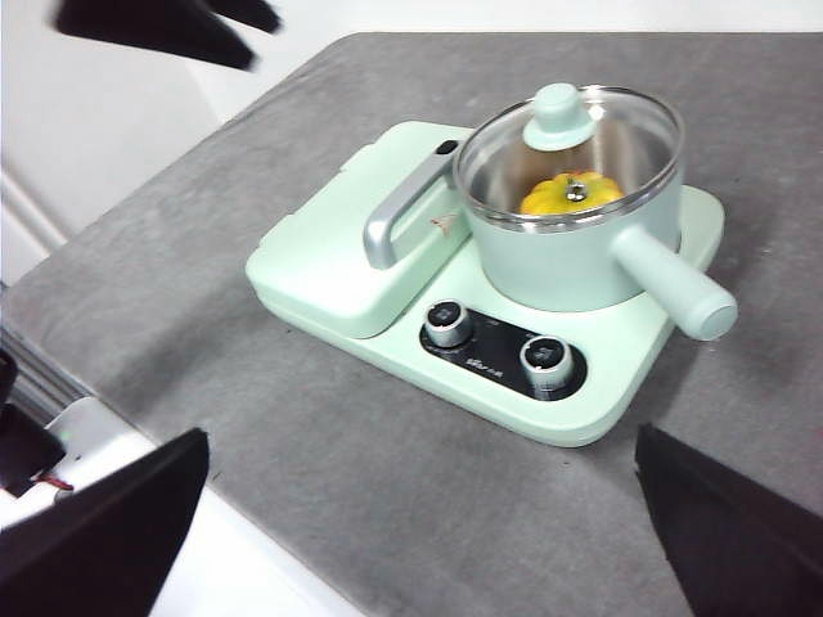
fingertips to the lid at 575,135 along approach axis: 30.0 cm.
sideways alignment to the lid at 575,135: 10.3 cm to the right.
vertical error from the gripper axis to the lid at 575,135, wrist view: 3.8 cm up.
